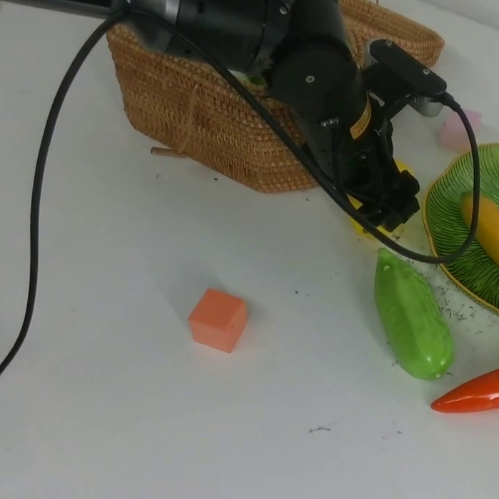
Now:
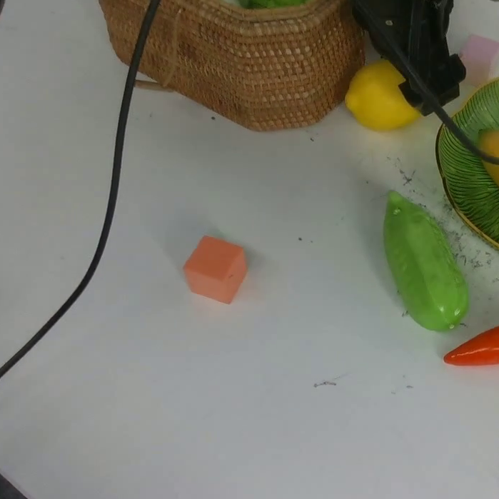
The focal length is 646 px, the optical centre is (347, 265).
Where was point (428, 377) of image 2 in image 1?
[416, 424]
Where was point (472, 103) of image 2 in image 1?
[455, 168]
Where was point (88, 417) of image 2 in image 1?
[95, 460]
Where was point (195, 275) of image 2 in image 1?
[199, 325]
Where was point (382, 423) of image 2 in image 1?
[373, 467]
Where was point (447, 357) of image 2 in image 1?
[434, 404]
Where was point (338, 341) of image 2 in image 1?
[332, 389]
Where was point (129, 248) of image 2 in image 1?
[136, 299]
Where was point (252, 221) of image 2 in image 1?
[252, 275]
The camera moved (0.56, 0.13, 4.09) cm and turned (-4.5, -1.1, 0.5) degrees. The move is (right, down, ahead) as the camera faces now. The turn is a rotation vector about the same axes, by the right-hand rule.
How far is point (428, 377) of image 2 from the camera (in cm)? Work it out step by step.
Same point in image 1: (416, 424)
Lens distortion: small
Corrected for the turn = (416, 424) rotated by (4.5, 1.1, -0.5) degrees = (429, 371)
Parallax in y = 371 − 377 = -6 px, too small to triangulate
Depth ≈ 49.0 cm
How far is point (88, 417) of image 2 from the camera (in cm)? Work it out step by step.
Same point in image 1: (95, 460)
Lens distortion: small
Corrected for the turn = (95, 460) rotated by (4.5, 1.1, -0.5) degrees = (116, 407)
Parallax in x = 116 − 88 = 28 px
Pixels from centre = 116 − 347 = -231 px
Depth = (focal length × move right − pixels from centre × move ahead) ÷ parallax = (646 × 0.56 − (-231) × 4.09) ÷ 28 = (361.76 − (-944.79)) ÷ 28 = 1306.55 ÷ 28 = 46.7 cm
